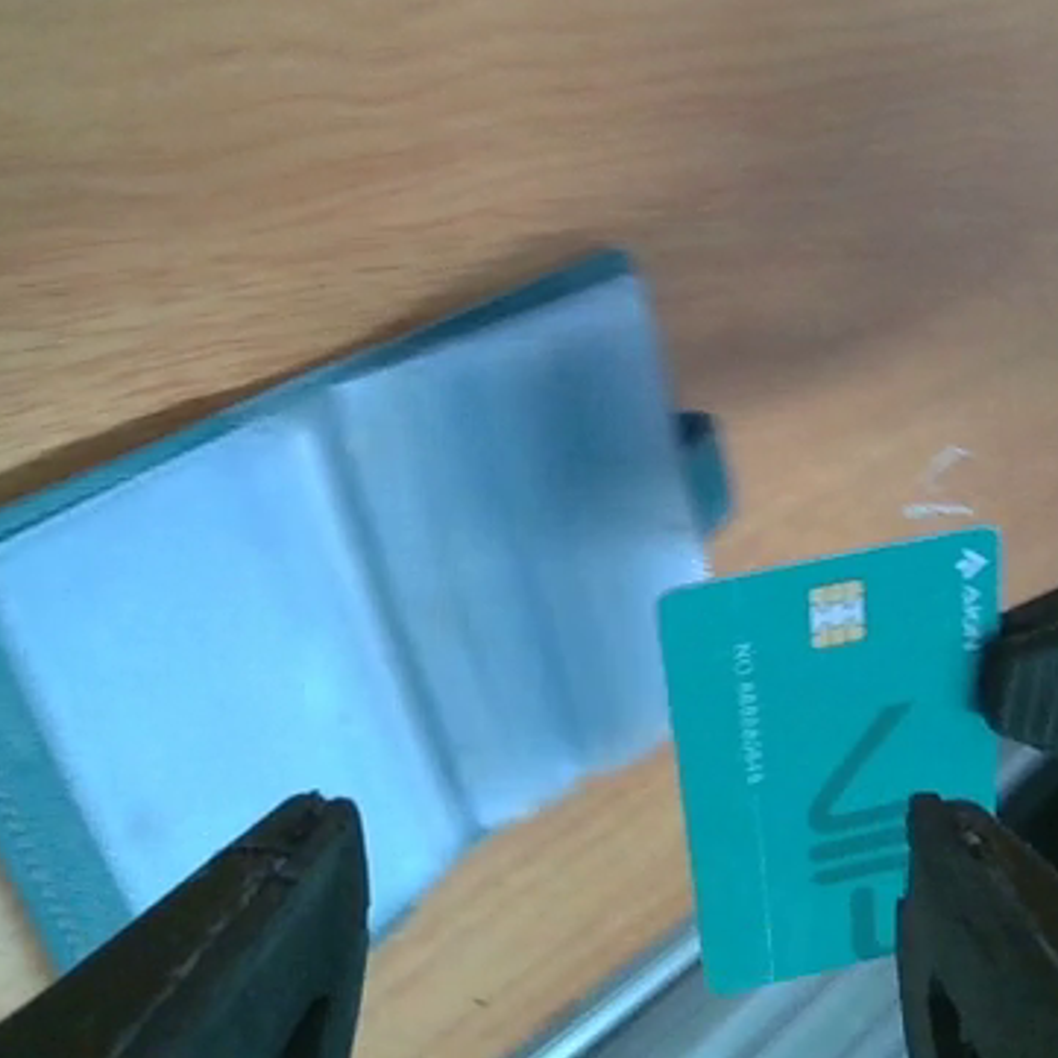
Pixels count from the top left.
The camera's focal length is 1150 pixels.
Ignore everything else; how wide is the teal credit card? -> around 5 cm
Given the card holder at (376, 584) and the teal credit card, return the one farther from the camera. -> the card holder
